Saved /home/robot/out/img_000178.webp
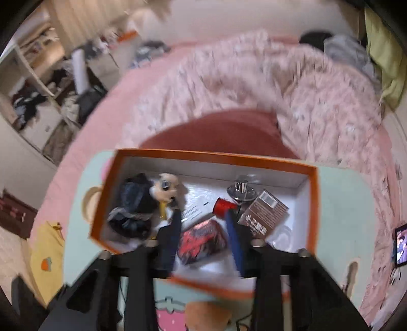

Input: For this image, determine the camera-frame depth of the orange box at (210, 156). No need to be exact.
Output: 16 cm
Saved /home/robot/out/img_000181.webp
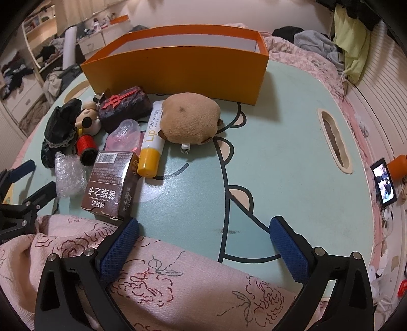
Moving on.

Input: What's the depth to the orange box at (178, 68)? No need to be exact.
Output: 14 cm
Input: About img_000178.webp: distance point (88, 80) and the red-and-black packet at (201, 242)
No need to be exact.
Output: 179 cm
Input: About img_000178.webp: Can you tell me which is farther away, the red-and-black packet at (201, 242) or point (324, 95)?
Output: Point (324, 95)
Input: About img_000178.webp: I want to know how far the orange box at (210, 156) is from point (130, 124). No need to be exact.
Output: 61 cm
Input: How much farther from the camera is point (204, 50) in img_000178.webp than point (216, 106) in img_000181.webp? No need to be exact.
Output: 57 cm
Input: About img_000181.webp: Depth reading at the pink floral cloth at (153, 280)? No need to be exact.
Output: 7 cm
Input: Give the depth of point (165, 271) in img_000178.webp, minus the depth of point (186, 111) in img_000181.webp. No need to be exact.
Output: -6 cm
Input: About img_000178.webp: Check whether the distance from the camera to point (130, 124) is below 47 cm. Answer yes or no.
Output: No
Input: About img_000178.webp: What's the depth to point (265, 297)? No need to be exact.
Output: 4 cm
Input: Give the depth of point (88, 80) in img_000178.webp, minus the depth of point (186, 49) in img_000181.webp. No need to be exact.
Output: 95 cm
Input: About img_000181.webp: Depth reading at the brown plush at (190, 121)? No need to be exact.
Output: 12 cm
